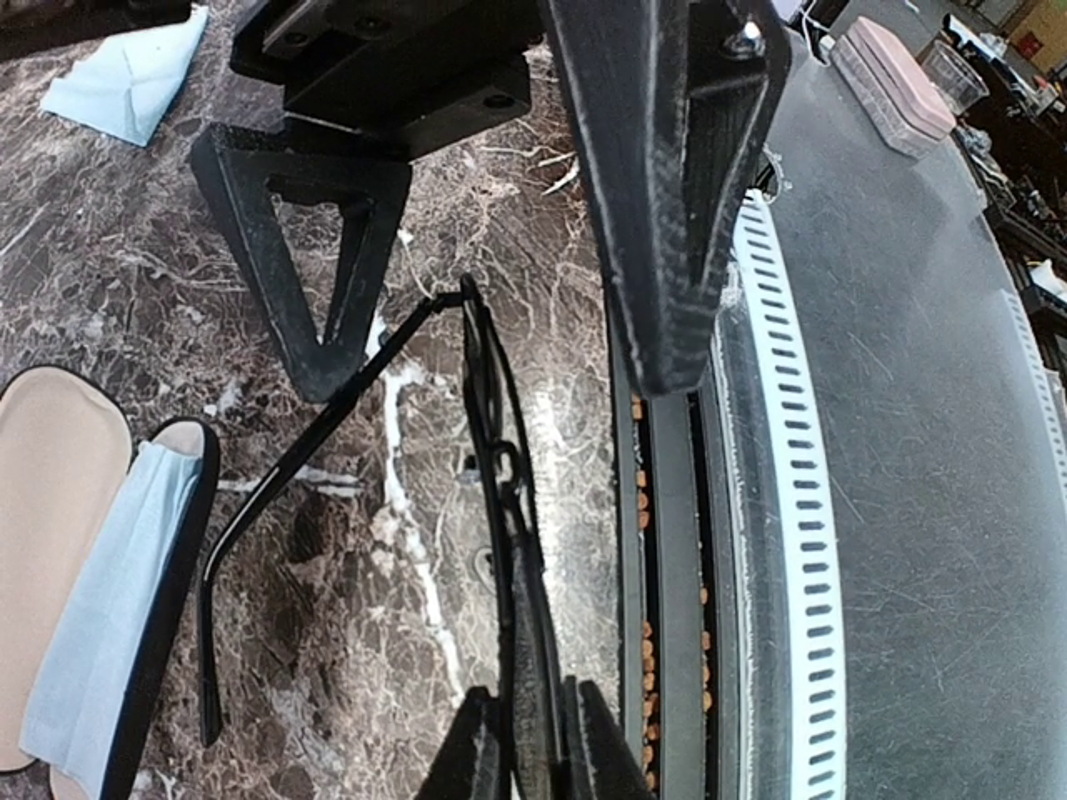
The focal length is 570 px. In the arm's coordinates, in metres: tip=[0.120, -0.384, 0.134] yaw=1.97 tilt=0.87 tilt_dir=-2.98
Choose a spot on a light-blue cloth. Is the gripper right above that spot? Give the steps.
Light-blue cloth: at (84, 675)
Where the gripper would land: (533, 705)
Offset right in the picture ≈ -0.139 m
Offset up in the picture ≈ -0.015 m (measured parallel to the ground, though from here the point appears above the landing spot)
Picture right, in the arm's axes = (cos(yaw), sin(yaw)) = (cos(1.97), sin(1.97)) = (-0.389, 0.921)
Picture up, in the arm's axes = (-sin(yaw), cos(yaw)) = (-0.921, -0.389)
Move = offset right × picture right + offset up × picture up = -0.139 × (-0.389, 0.921) + (-0.015) × (-0.921, -0.389) = (0.068, -0.122) m
New position = tip + move = (0.120, -0.384) + (0.068, -0.122) = (0.188, -0.506) m
Distance to move = √(0.068² + (-0.122)²) = 0.140 m
Lined up (within 0.02 m)? 0.140 ≥ 0.02, so no
